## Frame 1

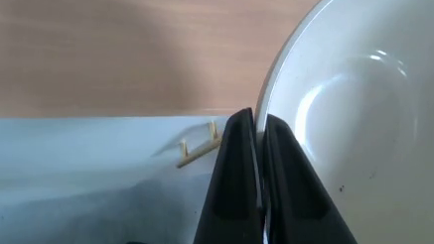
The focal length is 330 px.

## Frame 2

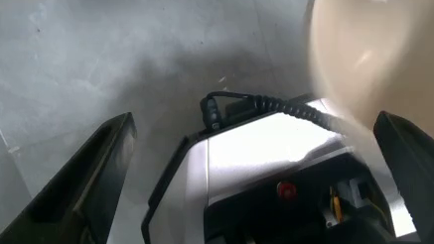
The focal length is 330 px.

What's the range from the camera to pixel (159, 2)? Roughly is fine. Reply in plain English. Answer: 0.63 meters, roughly.
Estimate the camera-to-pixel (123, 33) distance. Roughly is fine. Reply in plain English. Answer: Estimated at 0.63 meters.
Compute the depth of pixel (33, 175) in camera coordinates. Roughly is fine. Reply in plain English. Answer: 0.67 meters or so.
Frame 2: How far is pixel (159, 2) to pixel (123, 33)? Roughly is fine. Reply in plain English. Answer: Approximately 0.09 meters.
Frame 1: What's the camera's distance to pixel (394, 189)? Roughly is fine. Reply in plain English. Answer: 0.16 meters.
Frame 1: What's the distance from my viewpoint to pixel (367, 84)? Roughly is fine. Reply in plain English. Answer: 0.16 meters or so.
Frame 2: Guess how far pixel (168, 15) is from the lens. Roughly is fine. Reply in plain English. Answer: It's roughly 0.64 meters from the lens.
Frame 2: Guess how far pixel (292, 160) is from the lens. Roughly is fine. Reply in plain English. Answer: It's about 0.49 meters away.
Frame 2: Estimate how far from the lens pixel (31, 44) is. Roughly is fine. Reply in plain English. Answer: Depth: 0.62 meters.
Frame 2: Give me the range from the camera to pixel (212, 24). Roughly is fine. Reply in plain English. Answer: It's roughly 0.65 meters from the lens.
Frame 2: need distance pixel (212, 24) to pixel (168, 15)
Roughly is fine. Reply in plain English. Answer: Straight line: 0.09 meters.
